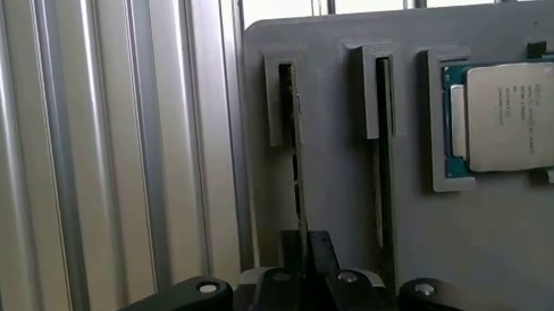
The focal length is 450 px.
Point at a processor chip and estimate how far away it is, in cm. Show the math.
Pixel: (513, 102)
Opposite edges: (510, 64), (515, 169)
Size in the image = √((515 − 510)² + (169 − 64)²) = 105 px
Physical size ≈ 4.1 cm
Distance = focal length × physical size / size in the image = 450 × 4.1 / 105 = 17.6 cm
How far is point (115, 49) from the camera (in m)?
0.192
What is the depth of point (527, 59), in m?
0.171
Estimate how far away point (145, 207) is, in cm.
19.6
